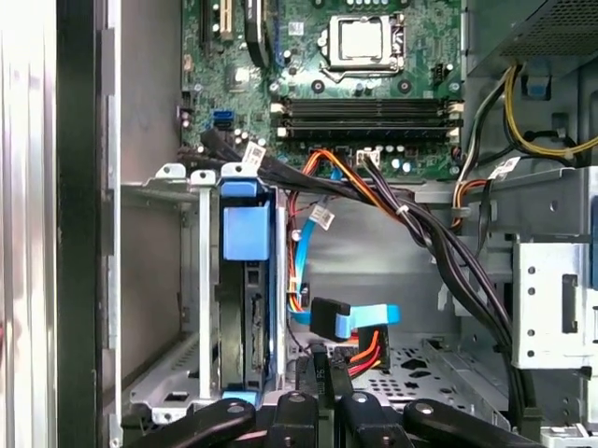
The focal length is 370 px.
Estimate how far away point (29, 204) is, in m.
0.35
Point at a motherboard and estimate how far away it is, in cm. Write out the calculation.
Location: (353, 78)
Edges: (182, 90), (461, 90)
Span in pixels = 461 − 182 = 279 px
Physical span ≈ 24.2 cm
Distance from the camera = focal length × physical span ÷ span in pixels = 370 × 24.2 ÷ 279 = 32.1 cm
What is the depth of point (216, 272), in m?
0.19
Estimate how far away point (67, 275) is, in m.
0.17
